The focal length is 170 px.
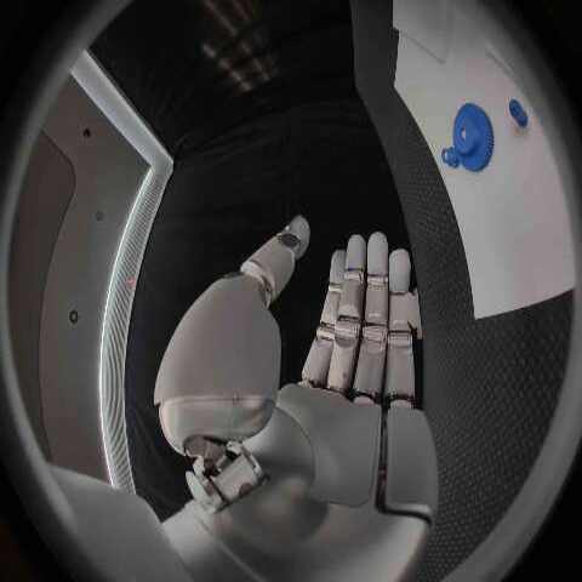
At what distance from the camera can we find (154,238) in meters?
1.09

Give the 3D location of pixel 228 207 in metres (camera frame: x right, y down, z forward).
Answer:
(-0.372, -0.387, 0.862)

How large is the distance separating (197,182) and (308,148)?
848 millimetres

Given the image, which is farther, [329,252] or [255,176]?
[255,176]

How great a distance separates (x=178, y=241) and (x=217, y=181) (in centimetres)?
42.1

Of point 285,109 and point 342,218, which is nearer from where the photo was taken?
point 342,218

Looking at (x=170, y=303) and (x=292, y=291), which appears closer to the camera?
(x=292, y=291)

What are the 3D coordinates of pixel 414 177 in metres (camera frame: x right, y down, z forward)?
(0.219, -0.167, 0.227)

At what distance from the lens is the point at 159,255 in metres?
1.01

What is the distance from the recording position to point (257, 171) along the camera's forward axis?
2.800ft

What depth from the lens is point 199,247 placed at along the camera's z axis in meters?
0.87

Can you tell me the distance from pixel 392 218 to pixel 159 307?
4.581 feet

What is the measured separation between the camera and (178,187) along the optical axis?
111.3 cm

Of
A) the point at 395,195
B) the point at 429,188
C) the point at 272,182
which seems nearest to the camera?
the point at 429,188

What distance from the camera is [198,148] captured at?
114.8 centimetres

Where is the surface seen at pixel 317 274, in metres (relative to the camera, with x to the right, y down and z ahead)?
(0.091, -0.056, 0.643)

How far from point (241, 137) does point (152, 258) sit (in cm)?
103.2

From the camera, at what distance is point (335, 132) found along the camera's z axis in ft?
2.49

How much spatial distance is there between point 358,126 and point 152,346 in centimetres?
172.1

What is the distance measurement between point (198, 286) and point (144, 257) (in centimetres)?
85.6

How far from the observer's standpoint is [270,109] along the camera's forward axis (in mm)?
952

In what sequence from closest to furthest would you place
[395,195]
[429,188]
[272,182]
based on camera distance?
1. [429,188]
2. [395,195]
3. [272,182]

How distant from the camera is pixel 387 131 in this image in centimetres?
28.2
